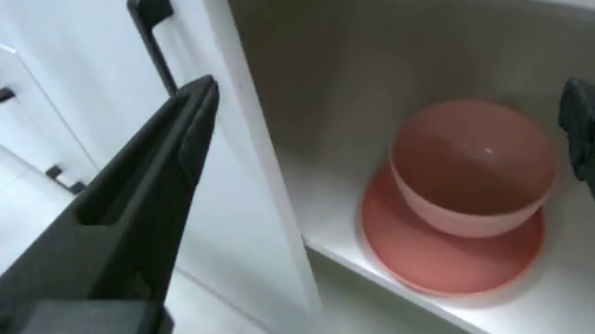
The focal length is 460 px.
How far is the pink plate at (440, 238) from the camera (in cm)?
39.2
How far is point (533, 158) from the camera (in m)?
0.395
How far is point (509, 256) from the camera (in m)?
0.373
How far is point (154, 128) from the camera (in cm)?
10.1
